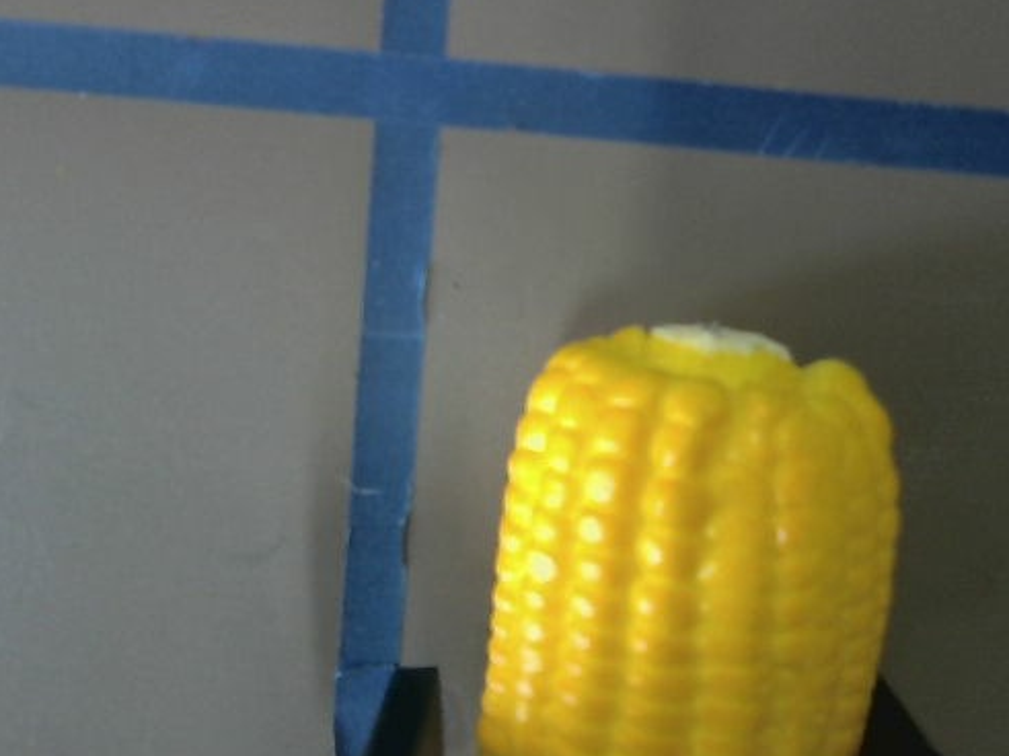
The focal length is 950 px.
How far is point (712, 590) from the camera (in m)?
0.106
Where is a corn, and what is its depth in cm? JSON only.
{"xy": [697, 533], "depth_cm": 10.6}
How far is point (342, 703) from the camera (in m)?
0.156
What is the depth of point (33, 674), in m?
0.156
